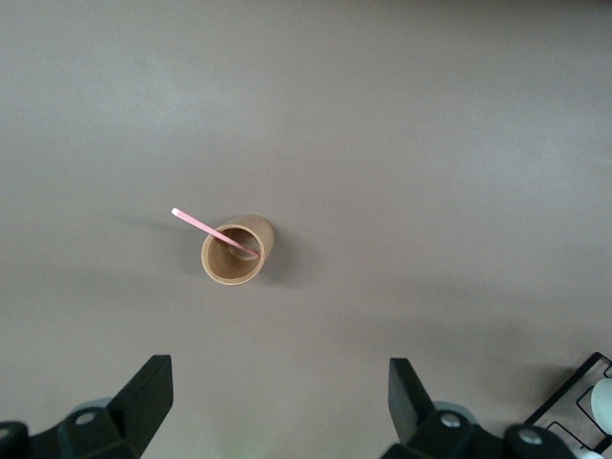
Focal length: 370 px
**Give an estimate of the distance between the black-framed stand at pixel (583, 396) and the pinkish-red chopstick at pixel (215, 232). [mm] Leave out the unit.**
674

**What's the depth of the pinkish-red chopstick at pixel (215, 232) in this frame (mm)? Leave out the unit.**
456

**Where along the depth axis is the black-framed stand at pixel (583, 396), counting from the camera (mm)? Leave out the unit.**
630

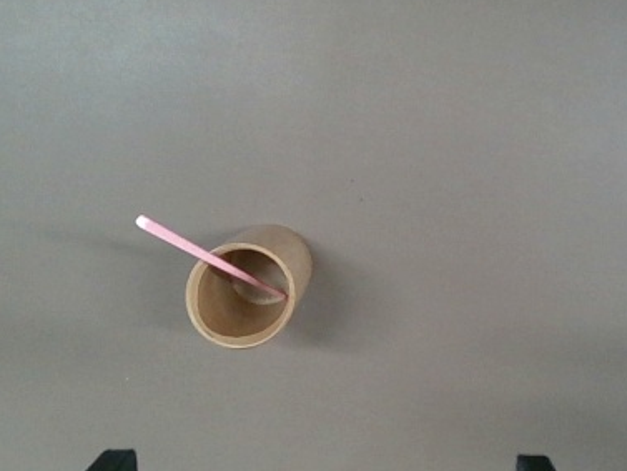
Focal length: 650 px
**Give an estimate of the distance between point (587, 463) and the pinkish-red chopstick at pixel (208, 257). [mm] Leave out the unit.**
424

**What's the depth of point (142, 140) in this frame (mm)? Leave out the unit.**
610

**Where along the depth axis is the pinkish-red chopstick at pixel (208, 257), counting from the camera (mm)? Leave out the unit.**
471

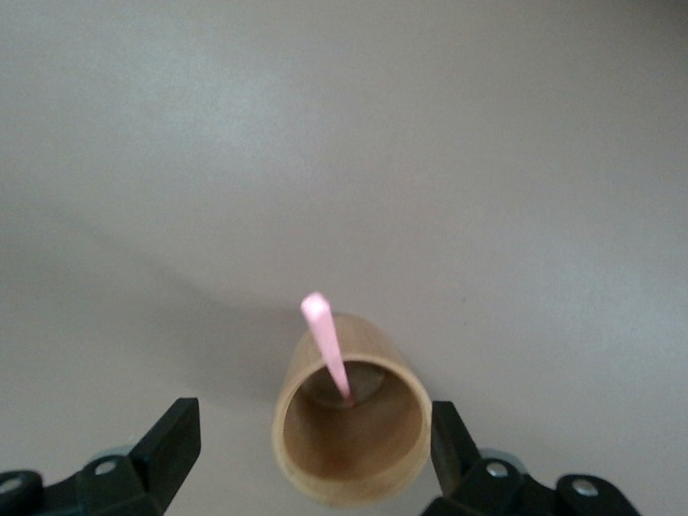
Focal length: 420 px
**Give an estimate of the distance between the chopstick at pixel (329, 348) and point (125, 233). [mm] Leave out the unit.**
238

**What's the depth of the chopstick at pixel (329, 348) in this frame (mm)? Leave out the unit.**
167

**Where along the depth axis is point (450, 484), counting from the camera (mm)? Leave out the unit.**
120

